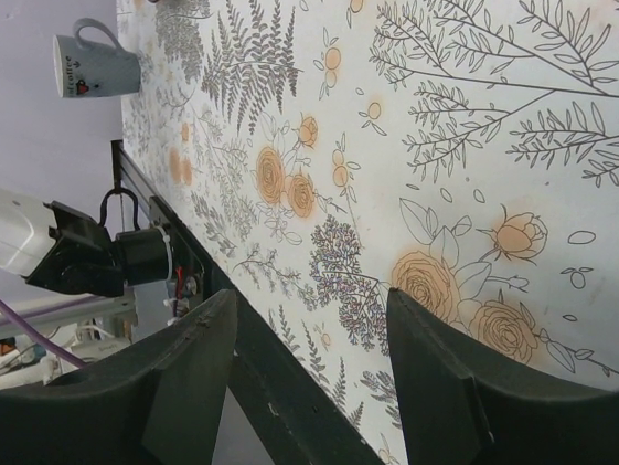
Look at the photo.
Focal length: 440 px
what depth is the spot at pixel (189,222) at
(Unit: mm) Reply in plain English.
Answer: Somewhere near 462 millimetres.
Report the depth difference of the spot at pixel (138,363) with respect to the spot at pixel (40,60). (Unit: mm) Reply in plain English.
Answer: Roughly -535 millimetres.
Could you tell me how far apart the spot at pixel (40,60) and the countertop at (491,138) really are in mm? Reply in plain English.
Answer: My estimate is 675 millimetres.
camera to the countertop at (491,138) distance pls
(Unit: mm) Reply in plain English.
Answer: I'd estimate 158 millimetres.
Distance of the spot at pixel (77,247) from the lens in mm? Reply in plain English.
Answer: About 421 millimetres.
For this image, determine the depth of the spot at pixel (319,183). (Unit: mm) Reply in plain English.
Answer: Close to 253 millimetres.
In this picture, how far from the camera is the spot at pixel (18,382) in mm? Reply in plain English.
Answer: The camera is 1274 millimetres from the spot at pixel (18,382).
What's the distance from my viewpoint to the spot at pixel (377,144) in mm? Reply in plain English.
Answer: Somewhere near 208 millimetres.
